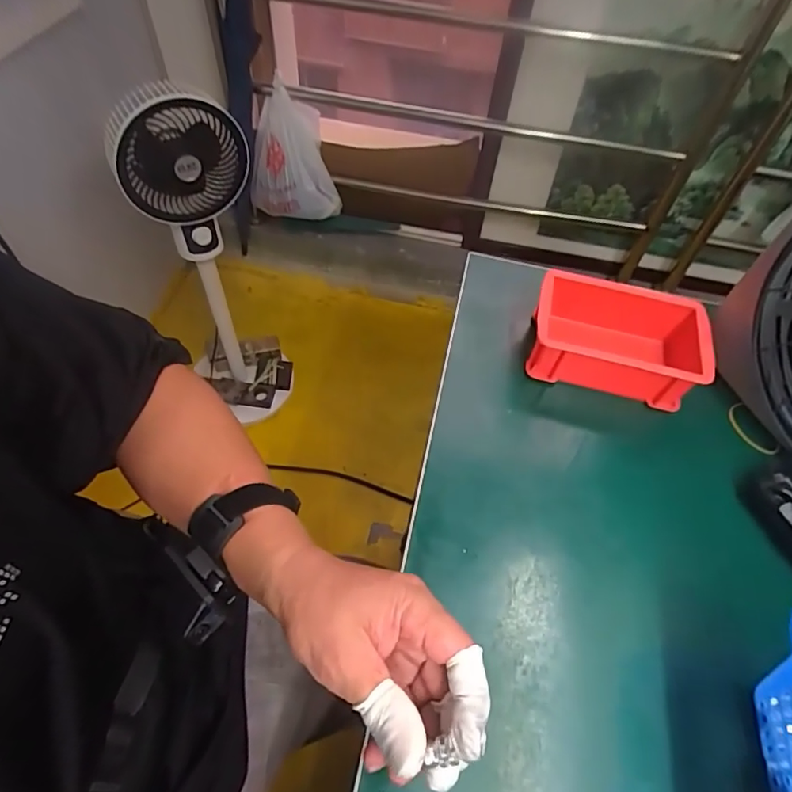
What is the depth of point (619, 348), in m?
0.442
